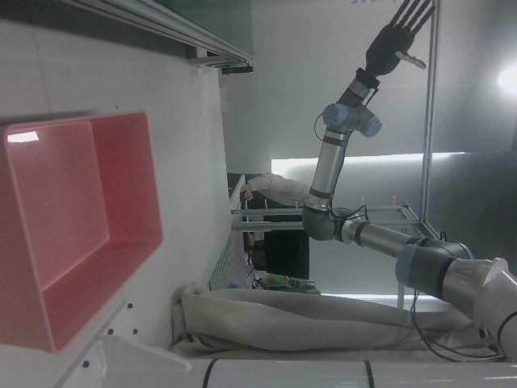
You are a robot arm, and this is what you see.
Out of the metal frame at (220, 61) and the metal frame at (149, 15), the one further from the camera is the metal frame at (220, 61).
